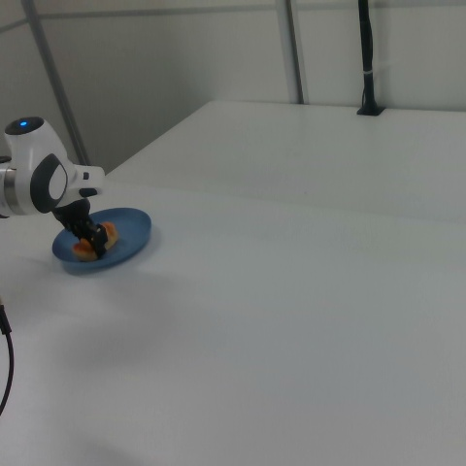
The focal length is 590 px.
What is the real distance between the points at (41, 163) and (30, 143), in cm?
4.0
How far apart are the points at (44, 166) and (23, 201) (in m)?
0.072
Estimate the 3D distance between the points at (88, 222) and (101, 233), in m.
0.034
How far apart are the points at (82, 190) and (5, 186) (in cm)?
16.4
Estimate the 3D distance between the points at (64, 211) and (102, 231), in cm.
9.0
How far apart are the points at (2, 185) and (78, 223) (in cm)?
23.7
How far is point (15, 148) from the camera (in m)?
1.045
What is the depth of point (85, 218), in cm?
123.5
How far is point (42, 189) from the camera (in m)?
1.036
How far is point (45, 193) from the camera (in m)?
1.041
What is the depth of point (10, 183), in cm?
102.4
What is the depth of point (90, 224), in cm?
124.3
